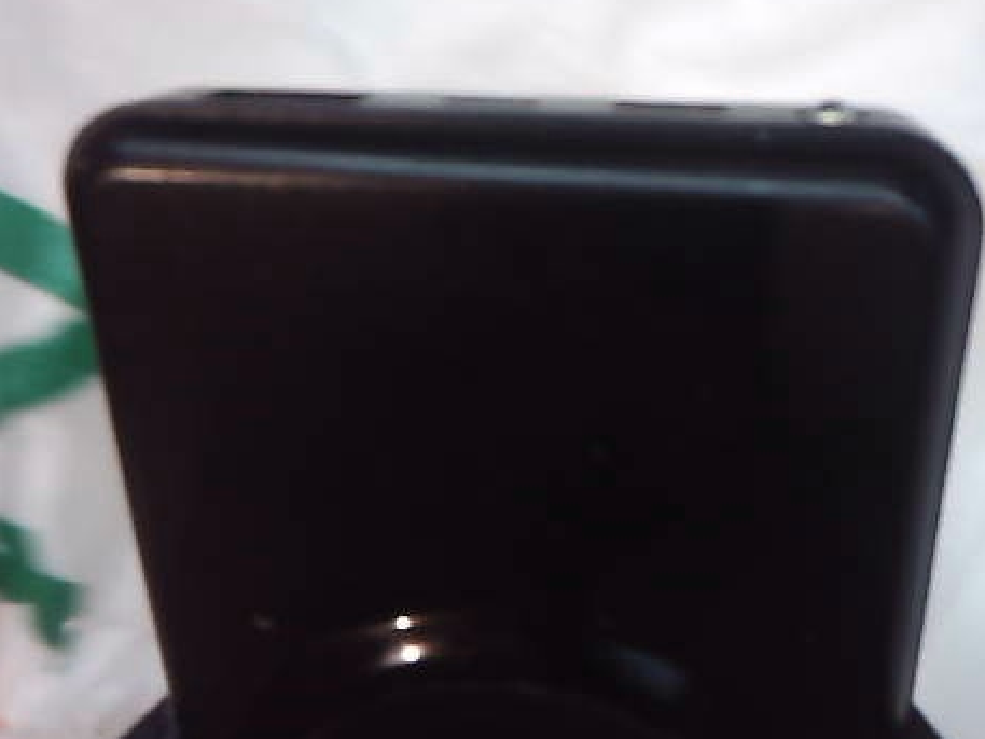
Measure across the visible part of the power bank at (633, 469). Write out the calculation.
True span ≈ 6.7 cm
Endpoints: (123, 469), (945, 469)
Apparent span = 945 - 123 = 822 px
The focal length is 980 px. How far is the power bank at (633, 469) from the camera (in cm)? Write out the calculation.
Depth = focal length × true span / apparent span = 980 × 6.7 / 822 = 8.0 cm
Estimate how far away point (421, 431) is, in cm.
7.8
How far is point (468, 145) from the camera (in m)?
0.072
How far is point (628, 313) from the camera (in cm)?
7.3
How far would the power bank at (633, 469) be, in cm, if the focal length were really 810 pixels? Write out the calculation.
Depth = focal length × true span / apparent span = 810 × 6.7 / 822 = 6.6 cm
